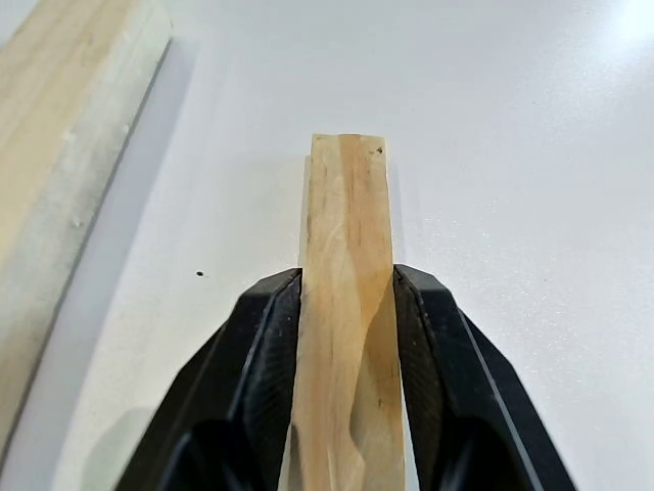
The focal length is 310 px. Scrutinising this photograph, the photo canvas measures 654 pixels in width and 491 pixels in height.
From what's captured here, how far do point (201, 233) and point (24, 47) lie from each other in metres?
0.11

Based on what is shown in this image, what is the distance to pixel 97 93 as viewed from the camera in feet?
0.40

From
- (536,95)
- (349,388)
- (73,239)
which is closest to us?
(349,388)

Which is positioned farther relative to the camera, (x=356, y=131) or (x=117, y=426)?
(x=356, y=131)

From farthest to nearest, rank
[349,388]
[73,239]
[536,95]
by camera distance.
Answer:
[536,95]
[73,239]
[349,388]

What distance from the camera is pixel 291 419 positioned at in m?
0.08

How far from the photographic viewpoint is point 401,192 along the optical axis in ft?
0.43

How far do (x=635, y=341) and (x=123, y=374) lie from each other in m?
0.17

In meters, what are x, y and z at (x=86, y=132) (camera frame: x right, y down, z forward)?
(-0.095, -0.047, 0.115)

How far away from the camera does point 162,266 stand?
4.48 inches

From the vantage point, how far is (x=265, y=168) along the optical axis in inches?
5.21

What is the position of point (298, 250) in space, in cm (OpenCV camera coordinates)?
(-1.7, -0.4, 12.1)

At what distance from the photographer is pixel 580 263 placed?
0.12 meters

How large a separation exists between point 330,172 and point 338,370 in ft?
0.23

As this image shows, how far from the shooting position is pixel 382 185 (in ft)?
0.37

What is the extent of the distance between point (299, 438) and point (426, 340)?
44mm

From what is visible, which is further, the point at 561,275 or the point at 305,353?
the point at 561,275

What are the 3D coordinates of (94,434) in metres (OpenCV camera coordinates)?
(-0.074, 0.052, 0.092)

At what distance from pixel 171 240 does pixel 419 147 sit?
110mm

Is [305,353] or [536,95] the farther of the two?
[536,95]

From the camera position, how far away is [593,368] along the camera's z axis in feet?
0.34

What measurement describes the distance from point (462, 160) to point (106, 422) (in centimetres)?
16.1

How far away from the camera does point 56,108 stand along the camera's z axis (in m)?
0.11
